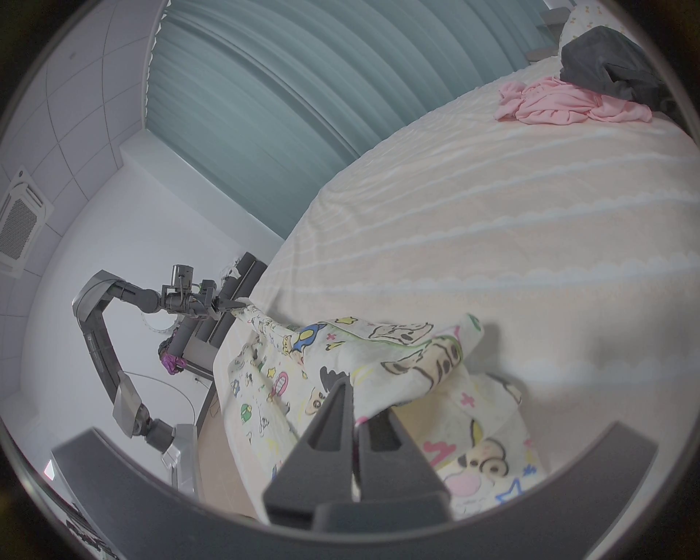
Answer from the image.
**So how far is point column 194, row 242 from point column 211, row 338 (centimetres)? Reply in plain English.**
Straight line: 115.1 cm.

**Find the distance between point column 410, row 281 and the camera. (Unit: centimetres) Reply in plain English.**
Maybe 22.2 cm.

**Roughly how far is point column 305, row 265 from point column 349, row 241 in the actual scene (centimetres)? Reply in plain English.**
That's roughly 17.8 cm.

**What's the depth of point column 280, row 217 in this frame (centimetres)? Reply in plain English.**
214.9 cm or so.

